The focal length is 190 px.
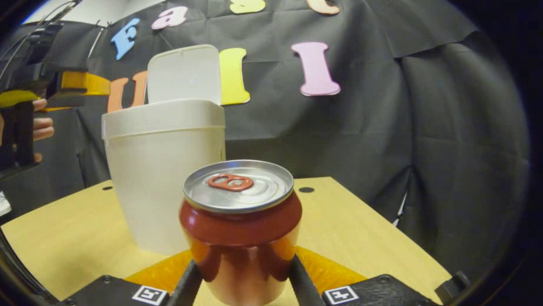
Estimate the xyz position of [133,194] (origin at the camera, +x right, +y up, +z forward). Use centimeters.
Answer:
(-23.1, -7.8, 25.0)

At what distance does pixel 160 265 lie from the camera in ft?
0.287

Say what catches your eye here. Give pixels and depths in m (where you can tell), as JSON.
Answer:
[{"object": "worktop", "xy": [61, 241]}, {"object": "pop can", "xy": [241, 232], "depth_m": 0.074}]

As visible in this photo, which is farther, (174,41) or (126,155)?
(174,41)

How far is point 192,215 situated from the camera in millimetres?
79

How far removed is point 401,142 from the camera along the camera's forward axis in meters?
0.728

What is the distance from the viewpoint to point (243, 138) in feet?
2.539

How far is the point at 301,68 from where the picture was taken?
731 mm

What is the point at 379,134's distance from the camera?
2.425 ft

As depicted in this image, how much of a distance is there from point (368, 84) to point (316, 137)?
0.379m

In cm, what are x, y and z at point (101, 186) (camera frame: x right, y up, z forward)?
(-86.7, -18.5, 66.1)

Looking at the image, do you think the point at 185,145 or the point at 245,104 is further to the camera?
the point at 245,104

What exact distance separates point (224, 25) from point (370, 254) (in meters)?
1.140

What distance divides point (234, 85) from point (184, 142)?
0.596 m

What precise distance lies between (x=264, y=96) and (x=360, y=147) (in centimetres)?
47.8

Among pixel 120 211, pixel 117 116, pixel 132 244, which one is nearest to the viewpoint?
pixel 117 116

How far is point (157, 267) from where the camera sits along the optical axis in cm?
8.3

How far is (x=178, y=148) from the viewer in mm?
252
